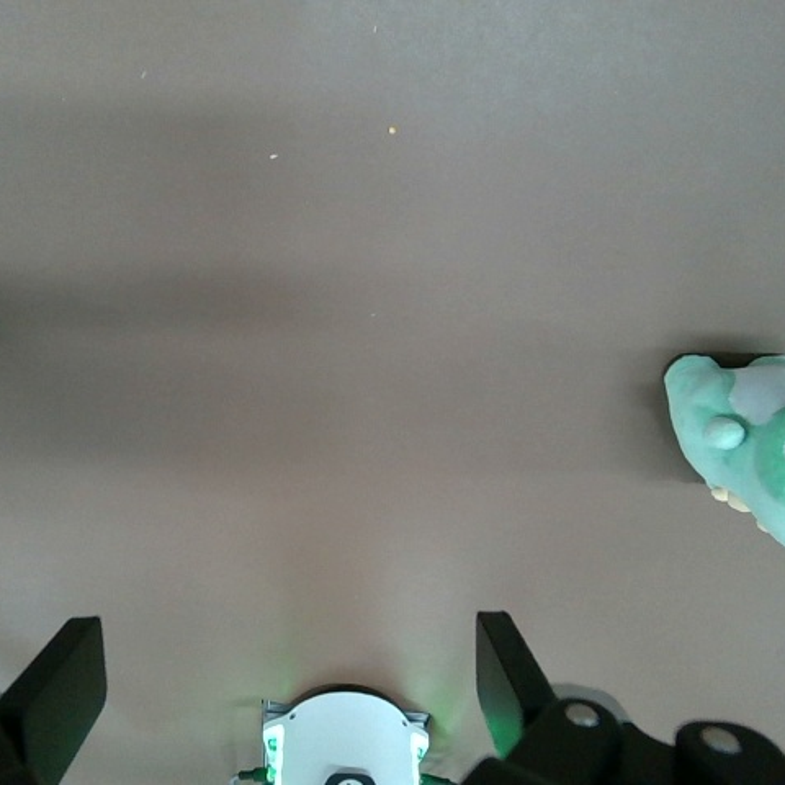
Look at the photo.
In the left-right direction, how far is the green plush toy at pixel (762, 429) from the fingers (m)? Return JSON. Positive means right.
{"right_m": 0.295}
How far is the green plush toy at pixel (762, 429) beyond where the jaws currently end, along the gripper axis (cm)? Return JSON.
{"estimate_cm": 24.6}
